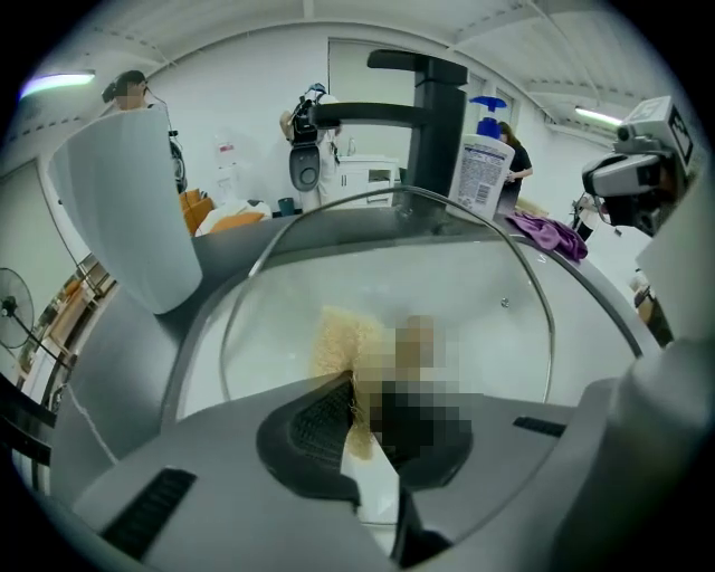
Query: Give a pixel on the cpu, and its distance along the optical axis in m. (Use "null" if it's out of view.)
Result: null
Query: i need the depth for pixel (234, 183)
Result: Roughly 1.61 m
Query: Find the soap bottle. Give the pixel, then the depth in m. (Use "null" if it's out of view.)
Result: (484, 165), 0.15 m
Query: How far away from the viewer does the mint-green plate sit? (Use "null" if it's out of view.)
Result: null
